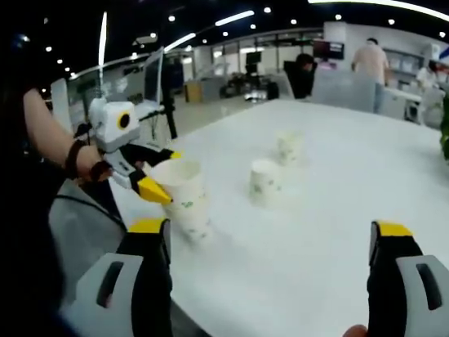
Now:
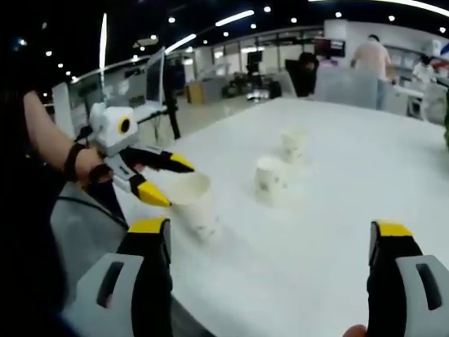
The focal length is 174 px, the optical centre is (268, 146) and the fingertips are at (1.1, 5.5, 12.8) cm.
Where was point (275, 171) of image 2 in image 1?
[269, 173]
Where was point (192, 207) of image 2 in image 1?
[184, 210]
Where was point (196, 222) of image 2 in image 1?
[187, 225]
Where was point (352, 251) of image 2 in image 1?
[346, 253]
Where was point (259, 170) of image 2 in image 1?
[253, 173]
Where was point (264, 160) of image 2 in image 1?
[259, 162]
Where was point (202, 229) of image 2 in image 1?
[194, 232]
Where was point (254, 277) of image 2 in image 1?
[246, 279]
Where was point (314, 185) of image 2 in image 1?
[308, 187]
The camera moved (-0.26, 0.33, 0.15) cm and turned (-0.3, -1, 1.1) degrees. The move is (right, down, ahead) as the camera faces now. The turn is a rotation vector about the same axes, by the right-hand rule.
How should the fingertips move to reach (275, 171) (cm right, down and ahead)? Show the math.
Same point in image 1: (269, 173)
Lens distortion: small
Without the rotation = (269, 173) rotated by (0.3, 1, -1.1) degrees = (273, 172)
Disparity in x = 273 - 275 = -2 px, too small to triangulate
Depth ≈ 30.3 cm
Right of the camera = (x - centre x) * depth / focal length = (275 - 268) * 30.3 / 174 = 1.2 cm
Down from the camera = (y - centre y) * depth / focal length = (171 - 146) * 30.3 / 174 = 4.4 cm
From the fingertips = (right, down, depth) - fingertips = (1.2, 4.4, 30.3) - (1.1, 5.5, 12.8) = (0.1, -1.1, 17.5) cm
Is that point where the fingertips would close? no
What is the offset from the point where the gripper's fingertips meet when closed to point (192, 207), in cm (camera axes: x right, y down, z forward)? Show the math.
Same point in image 1: (184, 210)
Lens distortion: too large to triangulate
Depth ≈ 20.0 cm
Right of the camera ≈ -9.8 cm
Down from the camera ≈ 7.9 cm
From the fingertips = (right, down, depth) - fingertips = (-9.8, 7.9, 20.0) - (1.1, 5.5, 12.8) = (-10.9, 2.4, 7.2) cm
Is that point where the fingertips would close? no
